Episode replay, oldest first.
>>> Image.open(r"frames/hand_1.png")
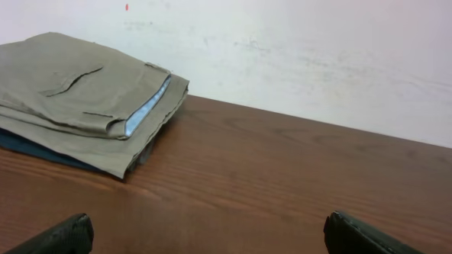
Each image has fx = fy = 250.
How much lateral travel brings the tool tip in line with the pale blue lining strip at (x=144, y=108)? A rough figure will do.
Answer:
Left: 4 inches.
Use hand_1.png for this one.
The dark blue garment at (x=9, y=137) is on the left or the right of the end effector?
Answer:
Left.
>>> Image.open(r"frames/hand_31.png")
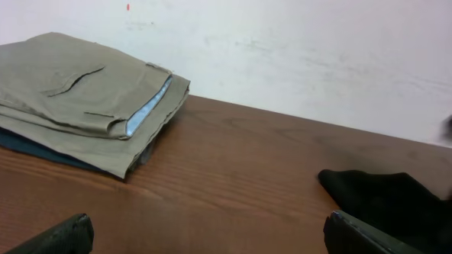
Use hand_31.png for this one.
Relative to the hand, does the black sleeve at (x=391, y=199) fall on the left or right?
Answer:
Right.
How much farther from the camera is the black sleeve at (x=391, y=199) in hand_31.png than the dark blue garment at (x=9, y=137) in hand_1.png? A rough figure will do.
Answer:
3 inches.
